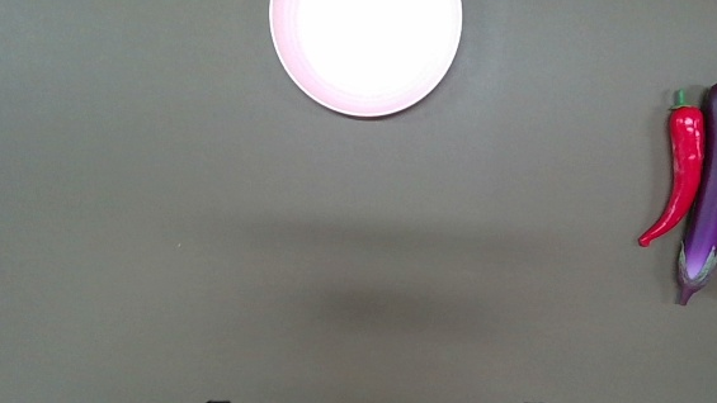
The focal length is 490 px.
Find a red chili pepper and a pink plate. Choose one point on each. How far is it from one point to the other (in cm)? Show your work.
Red chili pepper: pixel (687, 123), depth: about 52.0 cm
Pink plate: pixel (364, 13), depth: about 51.5 cm
Gap in the image plane: about 36.1 cm
Depth gap = 52.0 - 51.5 = 0.5 cm
Total distance = sqrt(gap in the image plane^2 + depth gap^2) = sqrt(36.1^2 + 0.5^2) = 36.1 cm
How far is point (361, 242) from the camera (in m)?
0.573
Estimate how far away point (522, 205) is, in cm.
56.4
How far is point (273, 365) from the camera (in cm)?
60.5
